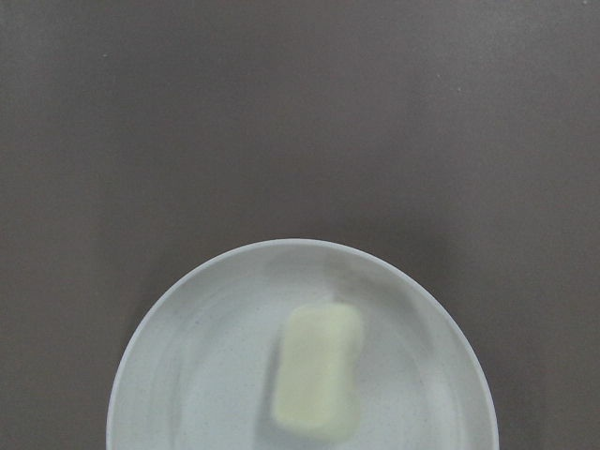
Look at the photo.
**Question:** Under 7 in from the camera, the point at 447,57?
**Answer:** No.

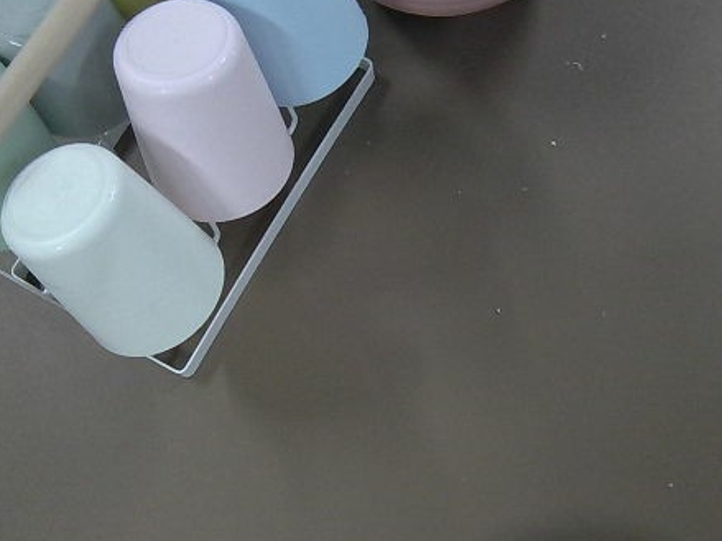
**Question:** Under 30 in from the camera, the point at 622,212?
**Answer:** Yes.

